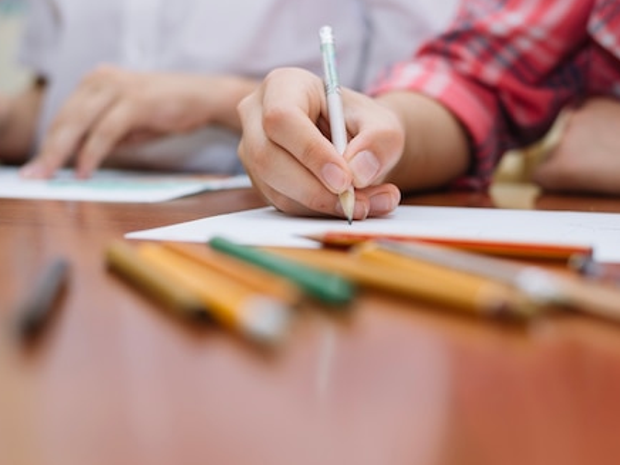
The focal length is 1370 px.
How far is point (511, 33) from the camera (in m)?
1.224
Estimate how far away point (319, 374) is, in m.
0.535
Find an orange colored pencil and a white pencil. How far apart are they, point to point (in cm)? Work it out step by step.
Orange colored pencil: pixel (462, 245), depth ≈ 70.1 cm
White pencil: pixel (336, 110), depth ≈ 88.1 cm
Offset in the image plane ≈ 10.3 cm
Depth offset = 88.1 - 70.1 = 18.0 cm
Total distance = sqrt(offset in the image plane^2 + depth offset^2) = sqrt(10.3^2 + 18.0^2) = 20.7 cm
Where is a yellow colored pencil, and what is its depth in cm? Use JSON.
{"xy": [417, 280], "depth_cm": 61.1}
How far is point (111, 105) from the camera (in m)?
1.252
